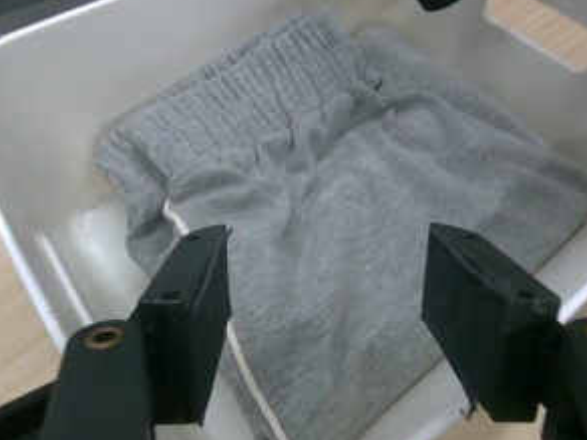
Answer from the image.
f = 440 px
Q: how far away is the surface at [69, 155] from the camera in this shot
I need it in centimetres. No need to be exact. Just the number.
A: 21
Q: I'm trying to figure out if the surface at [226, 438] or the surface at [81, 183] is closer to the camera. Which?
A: surface at [226, 438]
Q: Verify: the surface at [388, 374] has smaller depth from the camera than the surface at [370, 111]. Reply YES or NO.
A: YES
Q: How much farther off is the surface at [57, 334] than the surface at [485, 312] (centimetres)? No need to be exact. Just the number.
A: 3
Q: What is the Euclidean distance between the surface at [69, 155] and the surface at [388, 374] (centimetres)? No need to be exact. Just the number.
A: 18
